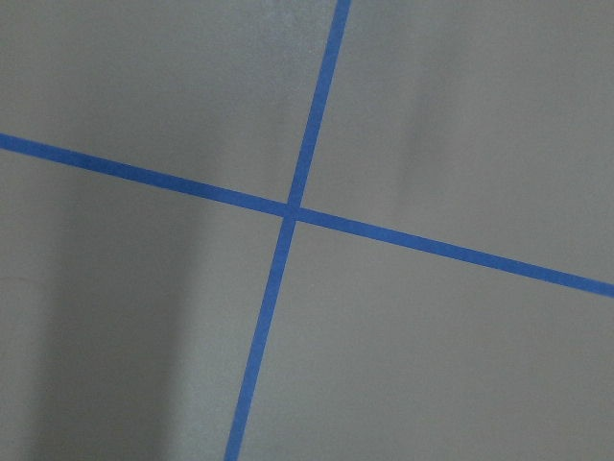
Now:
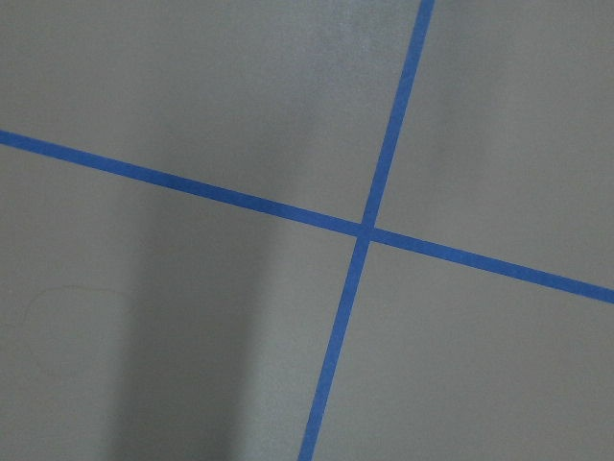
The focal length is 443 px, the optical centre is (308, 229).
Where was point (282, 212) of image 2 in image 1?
[206, 193]
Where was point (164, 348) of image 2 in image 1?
[85, 335]
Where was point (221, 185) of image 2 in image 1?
[141, 166]
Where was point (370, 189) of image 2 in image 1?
[296, 168]
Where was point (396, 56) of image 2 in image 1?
[319, 33]
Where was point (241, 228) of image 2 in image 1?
[163, 209]
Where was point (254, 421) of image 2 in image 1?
[182, 407]
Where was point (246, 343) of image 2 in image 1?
[171, 328]
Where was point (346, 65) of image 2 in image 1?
[269, 42]
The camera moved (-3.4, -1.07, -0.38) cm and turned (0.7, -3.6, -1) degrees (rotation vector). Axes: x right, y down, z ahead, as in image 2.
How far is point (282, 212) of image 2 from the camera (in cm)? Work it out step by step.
In image 1: (206, 193)
Lens distortion: small
Corrected for the turn = (206, 193) rotated by (-0.7, 3.6, 1) degrees = (236, 197)
Parallax in x = 236 − 282 = -46 px
Pixels from centre = 236 − 308 = -72 px
Depth = (focal length × move right − pixels from centre × move ahead) ÷ parallax = (443 × (-3.4) − (-72) × (-0.38)) ÷ (-46) = (-1506.2 − 27.36) ÷ (-46) = -1533.56 ÷ (-46) = 33.3 cm
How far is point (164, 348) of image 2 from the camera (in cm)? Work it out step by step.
In image 1: (85, 335)
Lens distortion: small
Corrected for the turn = (85, 335) rotated by (-0.7, 3.6, 1) degrees = (116, 334)
Parallax in x = 116 − 164 = -48 px
Pixels from centre = 116 − 308 = -192 px
Depth = (focal length × move right − pixels from centre × move ahead) ÷ parallax = (443 × (-3.4) − (-192) × (-0.38)) ÷ (-48) = (-1506.2 − 72.96) ÷ (-48) = -1579.16 ÷ (-48) = 32.9 cm
